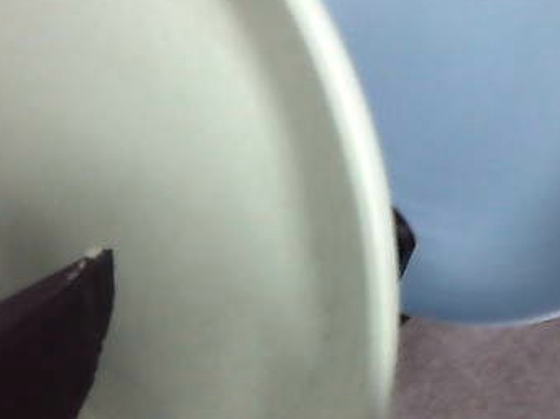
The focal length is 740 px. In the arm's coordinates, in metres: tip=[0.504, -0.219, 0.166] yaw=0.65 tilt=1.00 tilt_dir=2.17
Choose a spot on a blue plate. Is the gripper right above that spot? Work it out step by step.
Blue plate: at (521, 22)
Going straight down, the gripper lands at: (367, 271)
Gap right in the image ≈ 0.050 m
Gap up in the image ≈ 0.102 m
Image right, in the arm's axes = (cos(yaw), sin(yaw)) = (cos(0.65), sin(0.65)) = (0.796, 0.605)
Image up, in the arm's axes = (-sin(yaw), cos(yaw)) = (-0.605, 0.796)
Move = gap right · image right + gap up · image up = 0.050 · (0.796, 0.605) + 0.102 · (-0.605, 0.796) = (-0.022, 0.111) m
Goal = tip + move = (0.504, -0.219) + (-0.022, 0.111) = (0.482, -0.108) m
Distance to move = √((-0.022)² + 0.111²) = 0.113 m
Lined up (within 0.02 m)? 0.113 ≥ 0.02, so no
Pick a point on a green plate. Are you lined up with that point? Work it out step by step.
Green plate: at (112, 138)
Going straight down, the gripper lands at: (367, 271)
Gap right in the image ≈ -0.064 m
Gap up in the image ≈ 0.056 m
Image right, in the arm's axes = (cos(yaw), sin(yaw)) = (cos(0.65), sin(0.65)) = (0.796, 0.605)
Image up, in the arm's axes = (-sin(yaw), cos(yaw)) = (-0.605, 0.796)
Move = gap right · image right + gap up · image up = -0.064 · (0.796, 0.605) + 0.056 · (-0.605, 0.796) = (-0.085, 0.006) m
Goal = tip + move = (0.504, -0.219) + (-0.085, 0.006) = (0.419, -0.213) m
Distance to move = √((-0.085)² + 0.006²) = 0.085 m
Lined up (within 0.02 m)? 0.085 ≥ 0.02, so no
